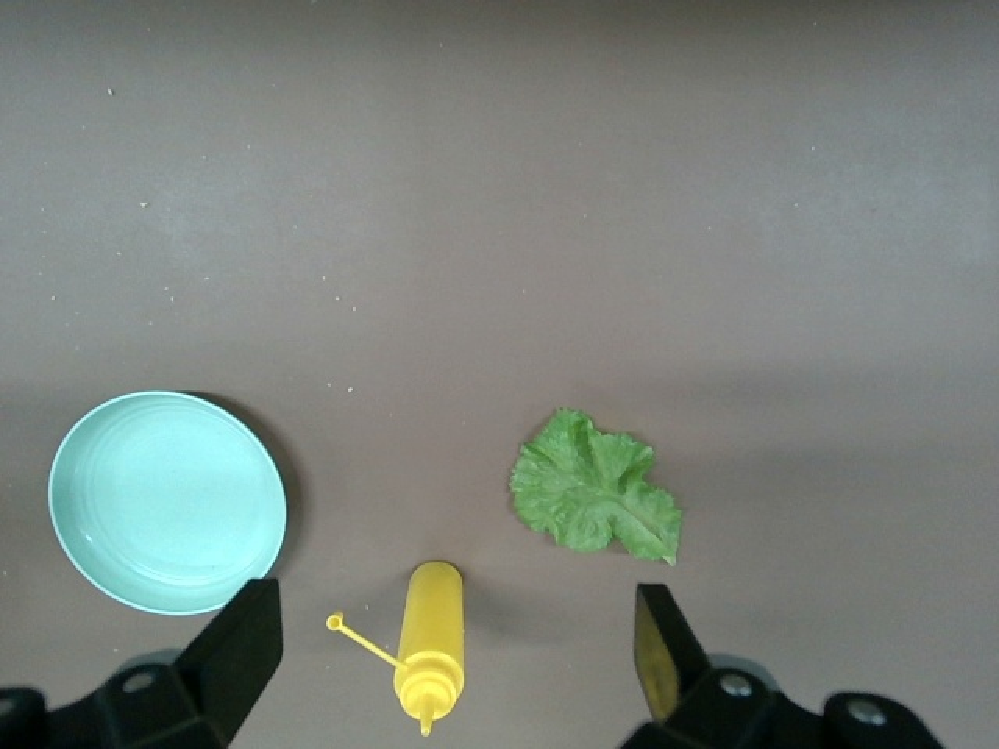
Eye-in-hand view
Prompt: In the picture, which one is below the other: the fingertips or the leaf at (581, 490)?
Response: the fingertips

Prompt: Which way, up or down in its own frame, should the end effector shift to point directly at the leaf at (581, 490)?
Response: down

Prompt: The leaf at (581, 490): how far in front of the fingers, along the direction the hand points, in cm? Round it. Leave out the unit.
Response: 35

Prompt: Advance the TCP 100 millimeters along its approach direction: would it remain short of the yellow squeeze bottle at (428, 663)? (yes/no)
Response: yes

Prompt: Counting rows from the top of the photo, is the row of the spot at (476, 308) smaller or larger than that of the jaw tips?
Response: smaller

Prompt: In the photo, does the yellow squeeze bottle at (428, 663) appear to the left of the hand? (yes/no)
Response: yes

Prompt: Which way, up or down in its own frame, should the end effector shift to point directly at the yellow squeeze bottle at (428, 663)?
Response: down

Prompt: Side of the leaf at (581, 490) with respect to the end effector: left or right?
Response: right

